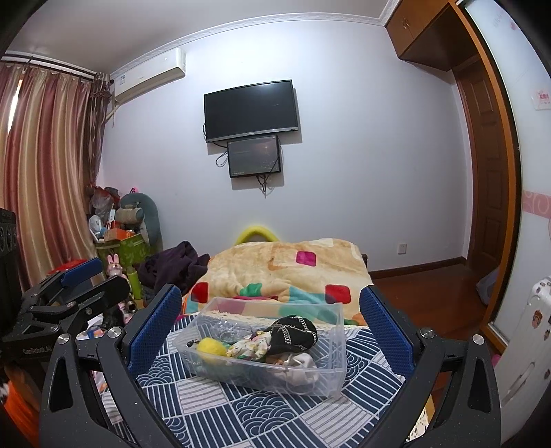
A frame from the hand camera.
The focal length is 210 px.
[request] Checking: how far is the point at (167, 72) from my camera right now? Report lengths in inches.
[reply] About 54.0 inches from the camera.
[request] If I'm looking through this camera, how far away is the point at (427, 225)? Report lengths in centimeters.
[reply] It's 154.3 centimeters away.
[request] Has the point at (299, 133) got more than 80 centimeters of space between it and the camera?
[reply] Yes
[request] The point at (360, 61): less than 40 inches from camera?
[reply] No
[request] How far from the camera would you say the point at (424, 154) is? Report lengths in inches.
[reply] Approximately 55.1 inches.
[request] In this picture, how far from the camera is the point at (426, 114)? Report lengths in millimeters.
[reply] 1304 millimeters from the camera.
